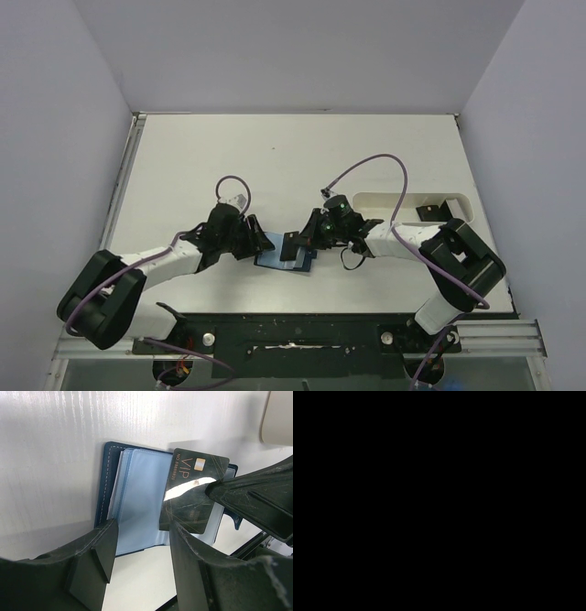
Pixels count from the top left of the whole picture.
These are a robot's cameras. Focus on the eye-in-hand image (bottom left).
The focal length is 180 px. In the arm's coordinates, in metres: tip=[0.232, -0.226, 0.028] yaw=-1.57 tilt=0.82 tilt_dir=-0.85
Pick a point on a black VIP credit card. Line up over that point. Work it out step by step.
Black VIP credit card: pixel (194, 494)
Spot straight below the gripper: (130, 514)
Error right in the picture ≈ 0.065 m
Error up in the picture ≈ 0.011 m
Picture right, in the arm's axes = (cos(yaw), sin(yaw)) = (cos(-1.57), sin(-1.57)) = (0.001, -1.000)
Picture up, in the arm's axes = (-sin(yaw), cos(yaw)) = (1.000, 0.001)
Move = error right × picture right + error up × picture up = 0.065 × (0.001, -1.000) + 0.011 × (1.000, 0.001) = (0.011, -0.065) m
Target = tip + move = (0.232, -0.226) + (0.011, -0.065) = (0.243, -0.291) m
Distance to move = √(0.011² + (-0.065)²) = 0.066 m
Lined up already (within 0.02 m)? 0.066 ≥ 0.02, so no
